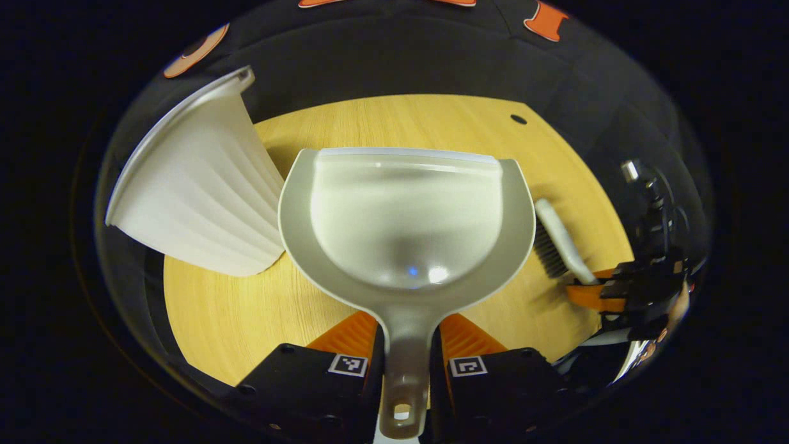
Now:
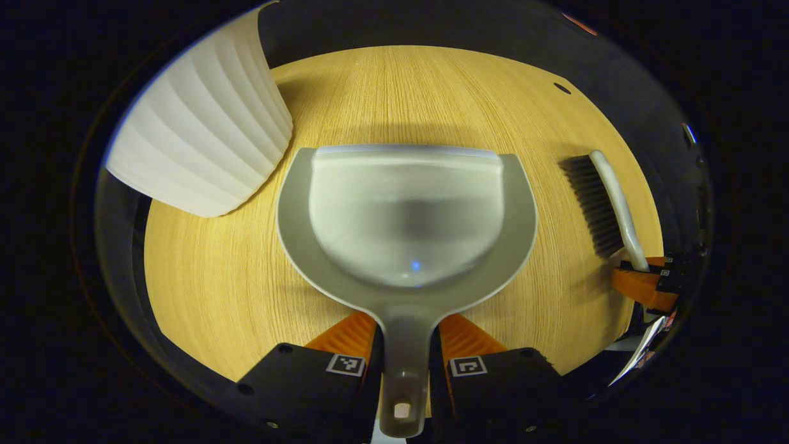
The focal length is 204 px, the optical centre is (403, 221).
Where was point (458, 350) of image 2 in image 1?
on the gripper
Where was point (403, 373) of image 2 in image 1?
[403, 375]
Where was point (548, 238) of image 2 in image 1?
hidden
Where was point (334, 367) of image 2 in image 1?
on the gripper
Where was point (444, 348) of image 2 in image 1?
on the gripper
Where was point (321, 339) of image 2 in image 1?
on the gripper
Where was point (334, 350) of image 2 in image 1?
on the gripper
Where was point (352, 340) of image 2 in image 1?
on the gripper
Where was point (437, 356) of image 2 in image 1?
on the gripper
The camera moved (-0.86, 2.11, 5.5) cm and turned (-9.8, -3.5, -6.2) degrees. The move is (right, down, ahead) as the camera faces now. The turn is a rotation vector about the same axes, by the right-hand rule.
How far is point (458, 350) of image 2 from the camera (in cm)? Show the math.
In image 1: it moves with the camera, so can't triangulate
Depth ≈ 8.2 cm
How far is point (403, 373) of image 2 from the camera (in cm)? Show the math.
In image 1: (403, 375)
Lens distortion: too large to triangulate
Depth ≈ 8.5 cm
